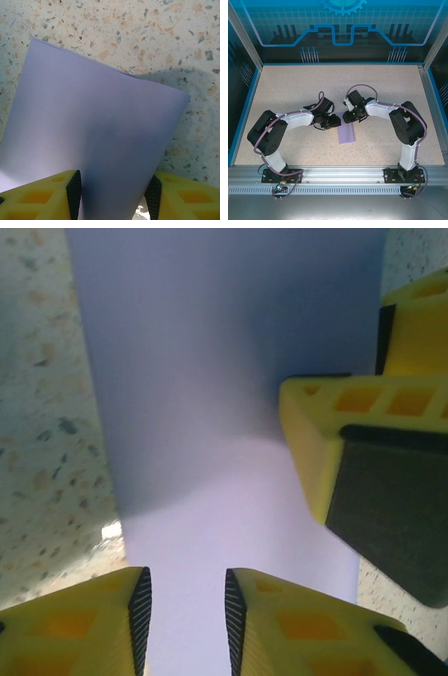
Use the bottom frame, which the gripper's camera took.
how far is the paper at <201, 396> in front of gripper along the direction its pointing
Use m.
Projected onto the approach axis, the distance from the fingertips to the paper at <201, 396> comes to 0.037 m.

